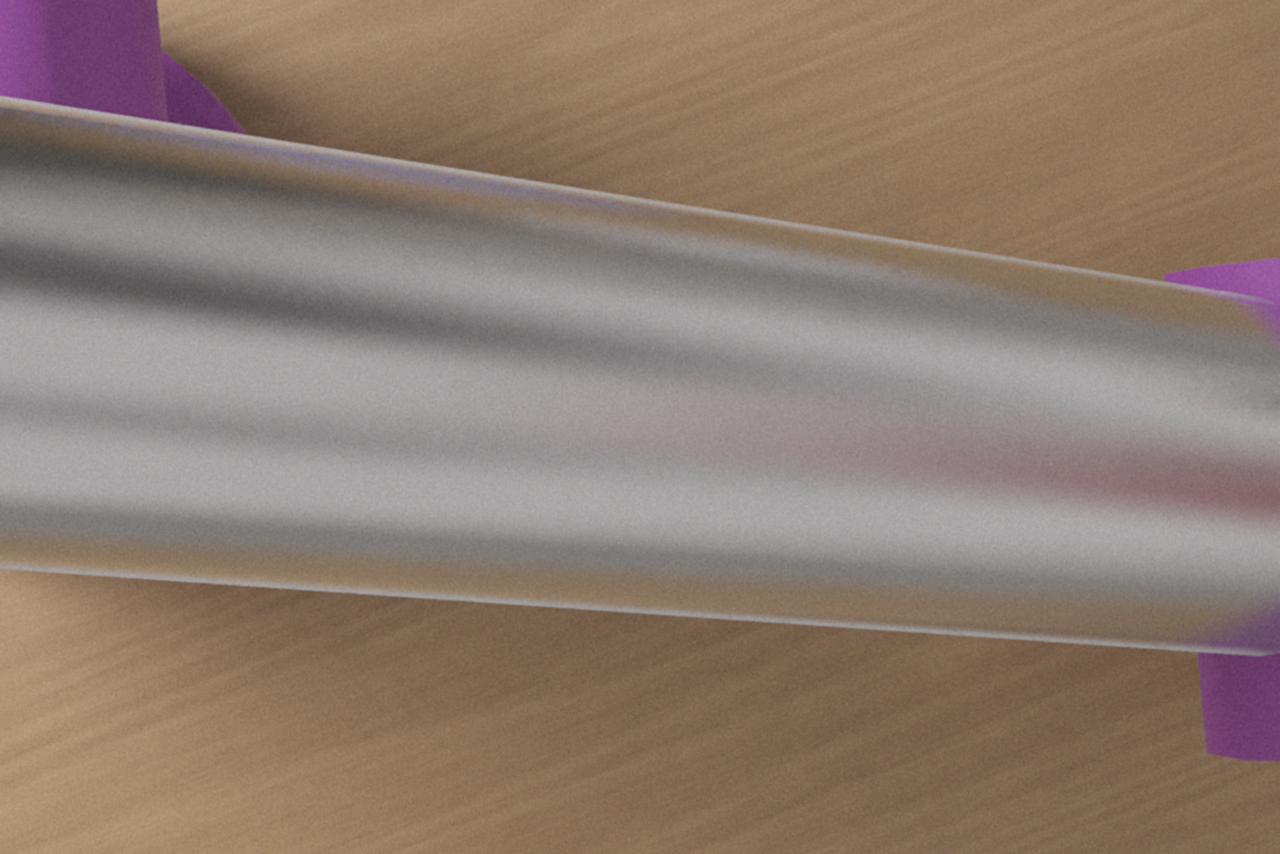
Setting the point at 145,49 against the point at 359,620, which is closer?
the point at 145,49

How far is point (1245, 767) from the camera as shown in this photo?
800 millimetres

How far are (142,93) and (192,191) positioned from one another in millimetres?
197

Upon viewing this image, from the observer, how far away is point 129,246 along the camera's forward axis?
0.492 meters

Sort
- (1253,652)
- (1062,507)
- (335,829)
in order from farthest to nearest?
(335,829), (1253,652), (1062,507)

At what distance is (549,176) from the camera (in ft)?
2.625

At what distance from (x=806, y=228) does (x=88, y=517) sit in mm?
154

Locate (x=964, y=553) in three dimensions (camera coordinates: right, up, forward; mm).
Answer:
(55, -22, 594)

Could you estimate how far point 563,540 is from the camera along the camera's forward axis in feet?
1.795

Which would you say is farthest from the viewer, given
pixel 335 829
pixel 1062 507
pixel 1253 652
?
pixel 335 829

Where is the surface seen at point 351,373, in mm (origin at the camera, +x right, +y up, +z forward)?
(-42, 8, 512)

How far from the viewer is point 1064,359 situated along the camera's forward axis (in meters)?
0.604

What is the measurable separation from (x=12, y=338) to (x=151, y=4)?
23.8cm

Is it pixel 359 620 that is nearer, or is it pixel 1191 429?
pixel 1191 429

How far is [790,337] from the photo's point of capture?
56.5 centimetres

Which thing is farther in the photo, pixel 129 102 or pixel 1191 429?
pixel 129 102

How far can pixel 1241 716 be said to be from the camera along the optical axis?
2.248ft

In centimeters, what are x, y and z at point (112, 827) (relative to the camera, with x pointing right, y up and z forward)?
(-12.1, -9.2, 80.0)

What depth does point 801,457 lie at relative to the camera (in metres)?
0.564

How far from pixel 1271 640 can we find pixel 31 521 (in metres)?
0.264

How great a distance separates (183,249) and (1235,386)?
21.8 cm

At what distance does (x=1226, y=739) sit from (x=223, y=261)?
0.275 meters

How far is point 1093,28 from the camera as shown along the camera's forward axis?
0.800m
